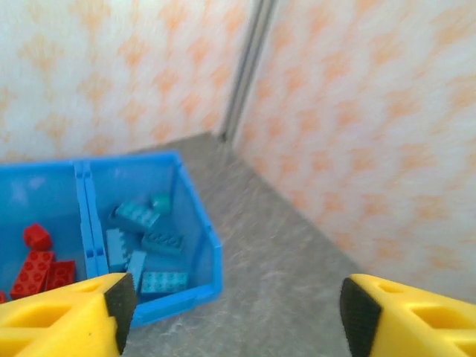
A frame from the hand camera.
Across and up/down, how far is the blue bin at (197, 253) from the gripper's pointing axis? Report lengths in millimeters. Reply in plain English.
In the gripper frame, pointing the fingers straight at the blue bin at (197, 253) calls for a shift of 62 millimeters to the left and 223 millimeters down.
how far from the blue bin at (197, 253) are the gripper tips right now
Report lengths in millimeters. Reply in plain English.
The distance from the fingertips to the blue bin at (197, 253) is 364 millimeters.
